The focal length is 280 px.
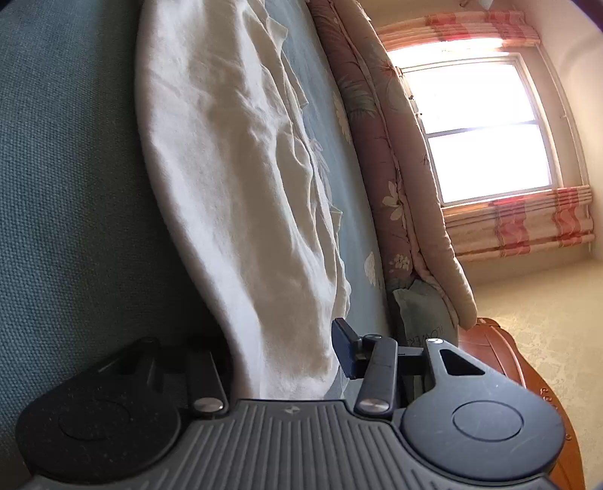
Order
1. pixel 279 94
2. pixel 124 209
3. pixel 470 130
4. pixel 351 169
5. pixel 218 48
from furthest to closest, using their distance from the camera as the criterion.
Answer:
pixel 470 130 → pixel 351 169 → pixel 279 94 → pixel 218 48 → pixel 124 209

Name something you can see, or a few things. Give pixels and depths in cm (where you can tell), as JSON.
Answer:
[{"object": "window", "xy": [482, 131]}, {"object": "rolled floral quilt", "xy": [380, 150], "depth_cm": 76.8}]

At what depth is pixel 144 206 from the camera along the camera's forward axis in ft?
0.35

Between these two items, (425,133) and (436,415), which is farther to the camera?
(425,133)

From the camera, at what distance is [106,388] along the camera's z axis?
0.05 meters

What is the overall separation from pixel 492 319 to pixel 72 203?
6.064ft

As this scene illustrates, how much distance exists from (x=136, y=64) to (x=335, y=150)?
0.43 meters

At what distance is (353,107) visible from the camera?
755mm

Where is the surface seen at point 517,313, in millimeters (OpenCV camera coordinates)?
(1524, 361, 1416)

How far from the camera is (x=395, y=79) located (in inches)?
28.68

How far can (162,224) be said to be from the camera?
4.51 inches

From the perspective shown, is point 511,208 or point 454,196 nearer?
point 511,208

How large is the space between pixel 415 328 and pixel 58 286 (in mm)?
759

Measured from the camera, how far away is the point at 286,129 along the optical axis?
0.22m

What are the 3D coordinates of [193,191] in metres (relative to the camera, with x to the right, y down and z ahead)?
(-0.046, -0.032, 0.124)

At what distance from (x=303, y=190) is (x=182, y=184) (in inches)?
5.00

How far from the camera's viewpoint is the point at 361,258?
501 millimetres

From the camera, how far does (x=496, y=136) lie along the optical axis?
6.158 ft
